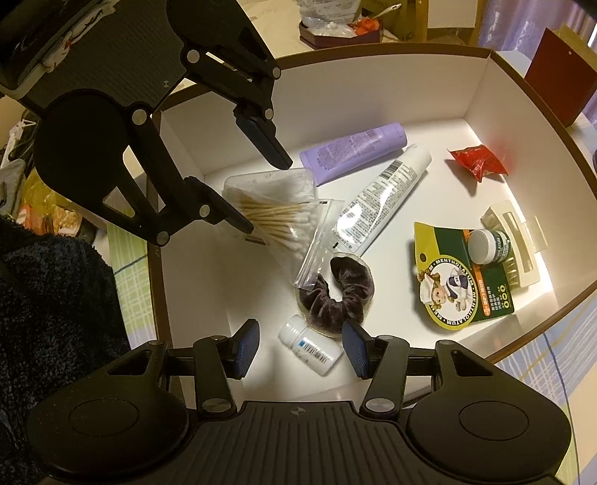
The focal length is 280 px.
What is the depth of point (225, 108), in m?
0.21
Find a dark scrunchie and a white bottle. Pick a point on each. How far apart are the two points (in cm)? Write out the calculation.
Dark scrunchie: at (328, 313), depth ≈ 19.4 cm
White bottle: at (316, 349), depth ≈ 20.0 cm
Gap across the image ≈ 3.0 cm
Depth gap = 20.0 - 19.4 = 0.6 cm
Total distance = √(gap across the image² + depth gap²) = √(3.0² + 0.6²) = 3.1 cm
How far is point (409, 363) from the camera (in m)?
0.09
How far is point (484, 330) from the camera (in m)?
0.20
